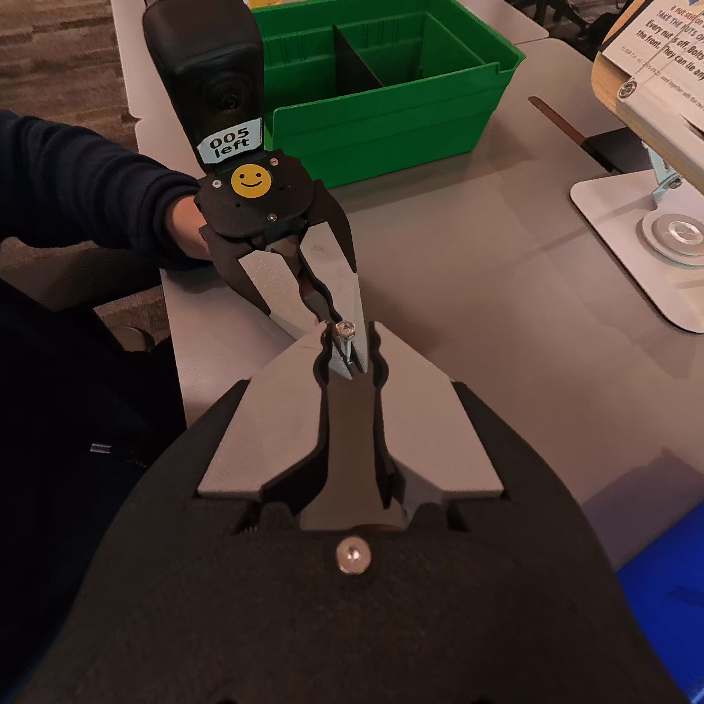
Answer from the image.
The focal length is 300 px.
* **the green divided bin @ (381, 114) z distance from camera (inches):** 12
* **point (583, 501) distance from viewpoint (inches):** 9
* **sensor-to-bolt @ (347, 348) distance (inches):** 7
